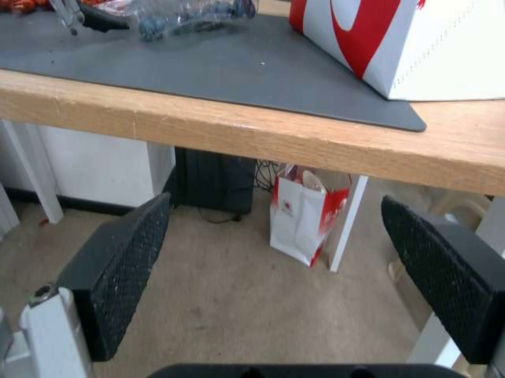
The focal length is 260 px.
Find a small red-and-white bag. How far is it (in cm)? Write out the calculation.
Location: (305, 214)
Edges: (271, 199), (331, 229)
Apparent span = √((331 - 271)² + (229 - 199)²) = 67 px
Real span ≈ 27.1 cm
Depth = focal length × real span / apparent span = 260 × 27.1 / 67 = 105.2 cm
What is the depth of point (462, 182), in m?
0.215
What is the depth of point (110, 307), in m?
0.078
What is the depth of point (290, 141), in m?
0.212
